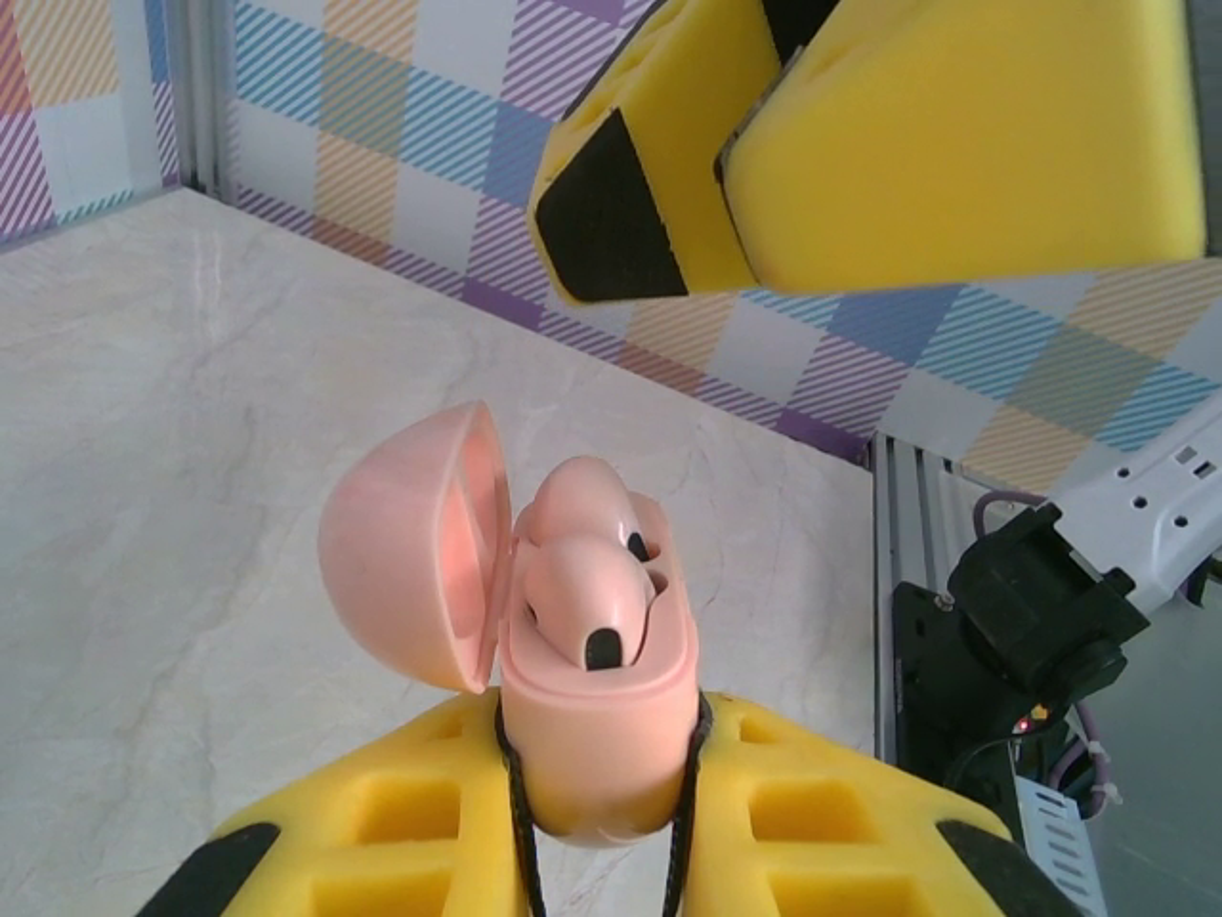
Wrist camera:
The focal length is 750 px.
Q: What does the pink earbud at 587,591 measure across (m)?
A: 0.013 m
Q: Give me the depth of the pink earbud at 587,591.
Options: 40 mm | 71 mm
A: 71 mm
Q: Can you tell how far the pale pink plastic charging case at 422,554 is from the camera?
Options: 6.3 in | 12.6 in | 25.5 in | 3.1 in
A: 3.1 in
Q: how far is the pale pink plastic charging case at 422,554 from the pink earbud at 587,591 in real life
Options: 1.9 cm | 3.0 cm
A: 1.9 cm
